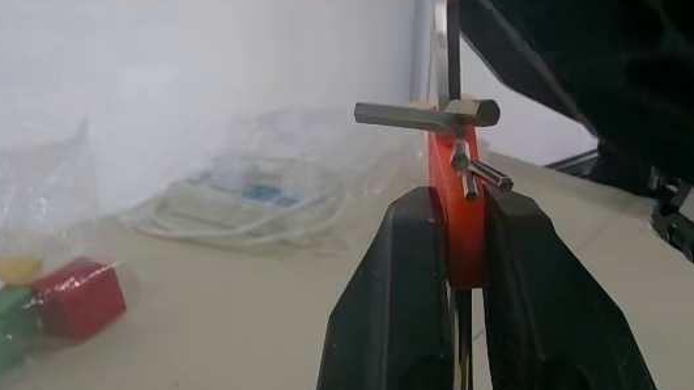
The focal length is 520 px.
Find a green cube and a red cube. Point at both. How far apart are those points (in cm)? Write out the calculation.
Green cube: pixel (7, 330), depth ≈ 34.0 cm
Red cube: pixel (81, 297), depth ≈ 36.8 cm
Gap across the image ≈ 3.5 cm
Depth gap = 36.8 - 34.0 = 2.8 cm
Distance = √(gap across the image² + depth gap²) = √(3.5² + 2.8²) = 4.5 cm
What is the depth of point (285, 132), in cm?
65.9
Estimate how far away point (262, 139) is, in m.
0.642
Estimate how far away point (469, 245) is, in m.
0.083
